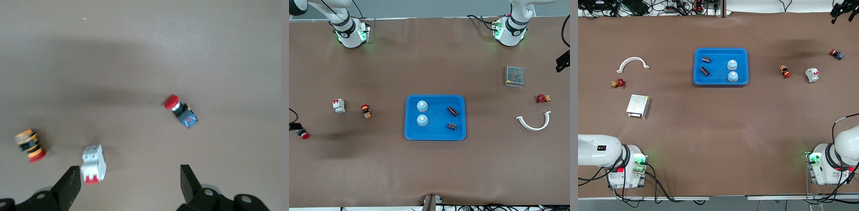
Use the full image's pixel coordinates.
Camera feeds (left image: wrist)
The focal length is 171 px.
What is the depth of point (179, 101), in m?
0.37
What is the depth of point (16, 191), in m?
0.48
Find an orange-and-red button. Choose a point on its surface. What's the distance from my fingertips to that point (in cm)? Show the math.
Where the fingertips would meet: pixel (130, 168), depth ≈ 16.4 cm
Orange-and-red button: pixel (29, 145), depth ≈ 39.9 cm
Ahead = object depth − fingertip depth = 39.9 − 16.4 = 23.5 cm
Right of the fingertips ≈ -25.3 cm
Down from the fingertips ≈ 3.3 cm
Distance = √(ahead² + right² + down²) = √(23.5² + (-25.3)² + 3.3²) = 34.7 cm
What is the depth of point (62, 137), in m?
0.43
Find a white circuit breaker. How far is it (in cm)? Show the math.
Location: (93, 163)
Edges: (88, 145), (97, 182)
Span in pixels = √((97 − 88)² + (182 − 145)²) = 38 px
Actual span ≈ 9.2 cm
Depth = focal length × actual span / span in pixels = 171 × 9.2 / 38 = 41.4 cm
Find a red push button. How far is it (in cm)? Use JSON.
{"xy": [181, 111], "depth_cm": 37.8}
